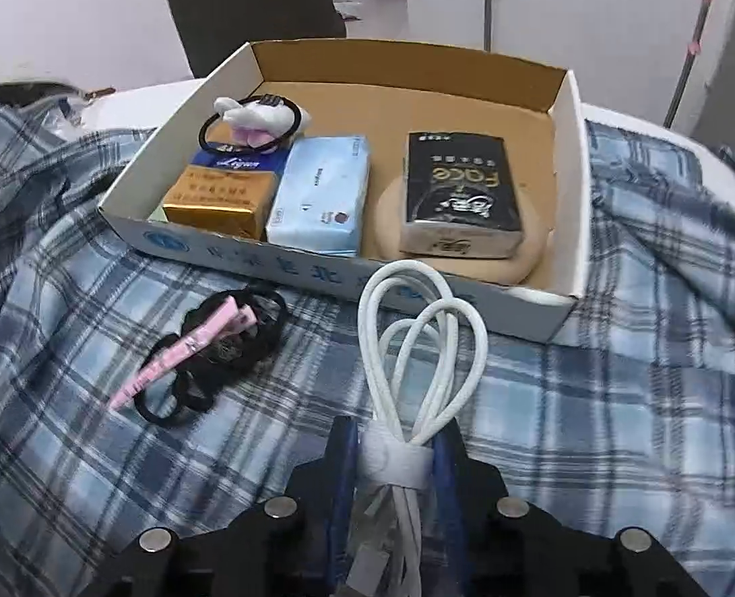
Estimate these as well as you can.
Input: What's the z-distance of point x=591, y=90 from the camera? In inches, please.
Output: Close to 40.0 in.
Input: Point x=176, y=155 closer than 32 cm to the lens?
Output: Yep
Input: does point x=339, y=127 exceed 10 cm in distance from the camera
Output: Yep
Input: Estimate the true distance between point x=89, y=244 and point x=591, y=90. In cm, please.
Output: About 131.6 cm, straight-line.
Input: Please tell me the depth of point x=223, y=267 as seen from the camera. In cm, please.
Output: That's 20.0 cm.
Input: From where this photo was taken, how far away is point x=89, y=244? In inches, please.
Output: Estimated at 8.8 in.
